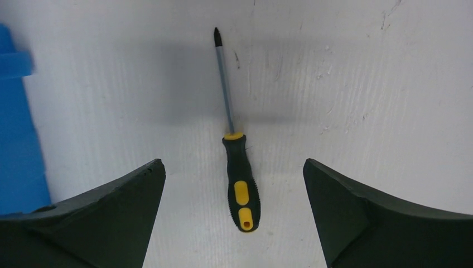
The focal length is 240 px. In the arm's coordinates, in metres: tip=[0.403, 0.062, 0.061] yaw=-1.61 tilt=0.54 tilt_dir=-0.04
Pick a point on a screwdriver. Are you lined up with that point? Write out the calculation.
Screwdriver: at (244, 196)
Spot straight below the gripper: (235, 144)
Gap right in the image ≈ 0.006 m
Gap up in the image ≈ -0.037 m
Image right, in the arm's axes = (cos(yaw), sin(yaw)) = (cos(-1.61), sin(-1.61)) = (-0.039, -0.999)
Image up, in the arm's axes = (-sin(yaw), cos(yaw)) = (0.999, -0.039)
Move = gap right × image right + gap up × image up = 0.006 × (-0.039, -0.999) + (-0.037) × (0.999, -0.039) = (-0.037, -0.005) m
New position = tip + move = (0.403, 0.062) + (-0.037, -0.005) = (0.366, 0.057) m
Length of the move = √((-0.037)² + (-0.005)²) = 0.037 m
Lined up (within 0.02 m)? 0.037 ≥ 0.02, so no
